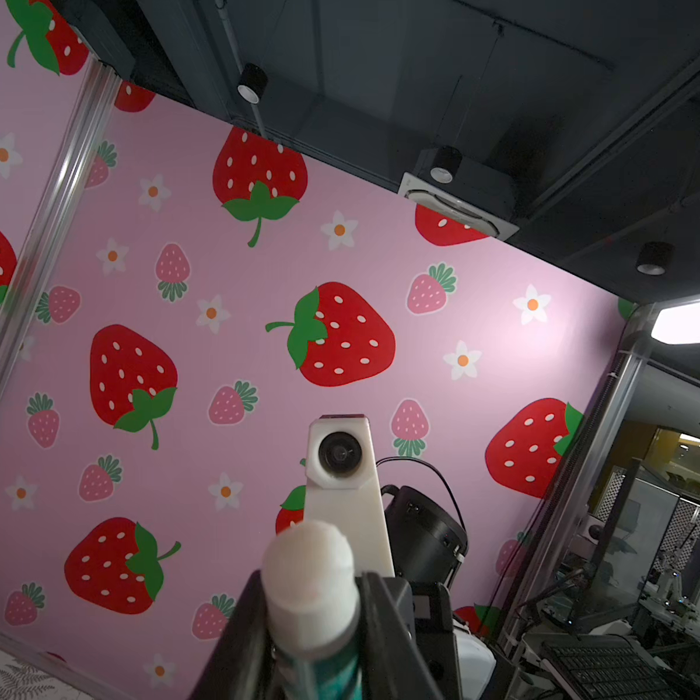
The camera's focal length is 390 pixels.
1. Tell me how wide the white cap at pixel 311,591 is. Tell me briefly.
0.016m wide.
2. Depth to the white cap at pixel 311,591, please. Tell me briefly.
I'd say 0.065m.
